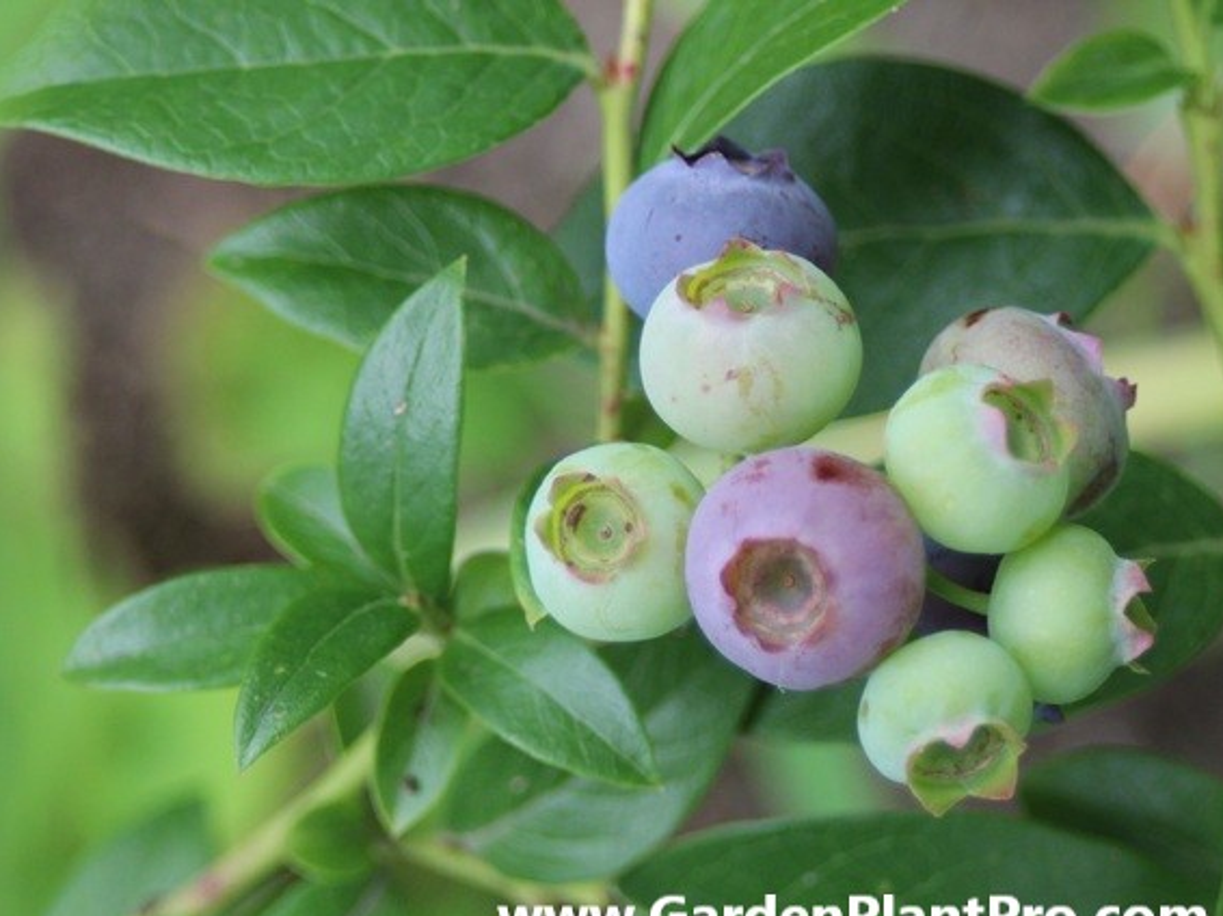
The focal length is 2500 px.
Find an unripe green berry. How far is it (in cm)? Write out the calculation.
Pixel: (750, 351)
Edge pixels: (642, 370), (856, 331)
Span in pixels = √((856 − 642)² + (370 − 331)²) = 218 px
Real span ≈ 1.2 cm
Depth = focal length × real span ÷ span in pixels = 2500 × 1.2 ÷ 218 = 13.8 cm
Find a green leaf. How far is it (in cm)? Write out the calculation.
Pixel: (947, 201)
Edge pixels: (744, 115), (1124, 279)
Span in pixels = √((1124 − 744)² + (279 − 115)²) = 414 px
Real span ≈ 3.0 cm
Depth = focal length × real span ÷ span in pixels = 2500 × 3.0 ÷ 414 = 18.1 cm
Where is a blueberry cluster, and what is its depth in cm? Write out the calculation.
Pixel: (841, 517)
Edge pixels: (608, 258), (1087, 692)
Span in pixels = √((1087 − 608)² + (692 − 258)²) = 646 px
Real span ≈ 3.5 cm
Depth = focal length × real span ÷ span in pixels = 2500 × 3.5 ÷ 646 = 13.5 cm
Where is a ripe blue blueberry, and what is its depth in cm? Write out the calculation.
Pixel: (804, 567)
Edge pixels: (722, 478), (882, 655)
Span in pixels = √((882 − 722)² + (655 − 478)²) = 239 px
Real span ≈ 1.3 cm
Depth = focal length × real span ÷ span in pixels = 2500 × 1.3 ÷ 239 = 13.6 cm
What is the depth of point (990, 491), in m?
0.131
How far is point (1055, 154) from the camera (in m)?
0.186
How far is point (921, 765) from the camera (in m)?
0.135
